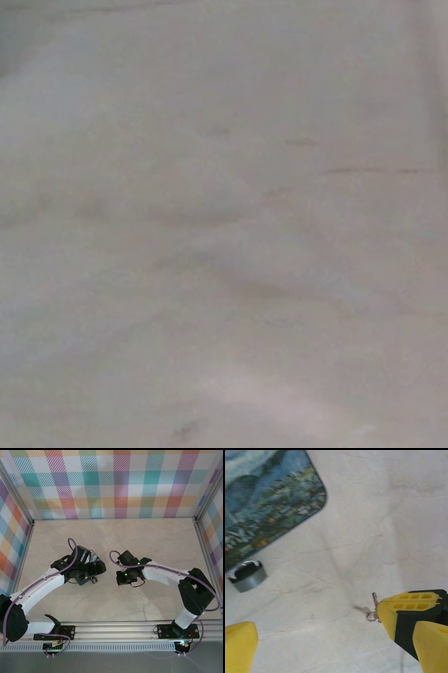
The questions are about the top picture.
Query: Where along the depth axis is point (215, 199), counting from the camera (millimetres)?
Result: 160
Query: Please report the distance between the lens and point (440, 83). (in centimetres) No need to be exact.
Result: 14
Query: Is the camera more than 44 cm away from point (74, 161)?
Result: No
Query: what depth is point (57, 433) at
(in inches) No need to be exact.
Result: 7
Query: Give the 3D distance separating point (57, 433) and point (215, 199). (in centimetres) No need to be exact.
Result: 6
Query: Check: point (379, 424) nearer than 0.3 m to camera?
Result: Yes
